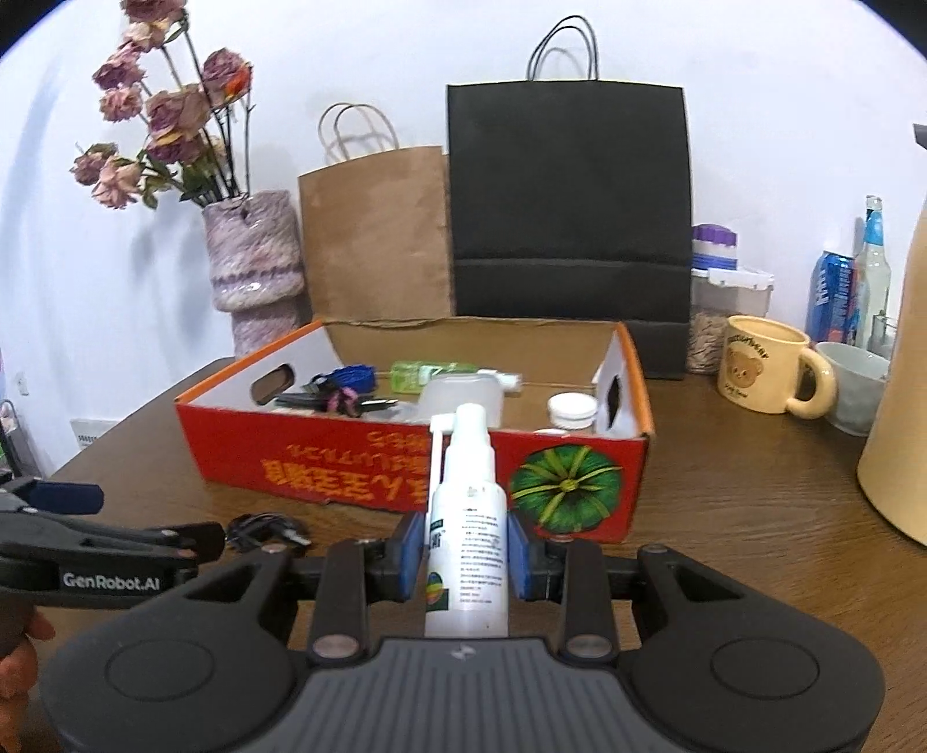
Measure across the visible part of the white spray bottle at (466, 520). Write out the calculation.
True span: about 2.5 cm
Endpoints: (429, 520), (506, 520)
Span in pixels = 506 - 429 = 77 px
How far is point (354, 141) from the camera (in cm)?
48.2
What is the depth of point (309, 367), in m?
0.435
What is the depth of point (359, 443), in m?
0.238
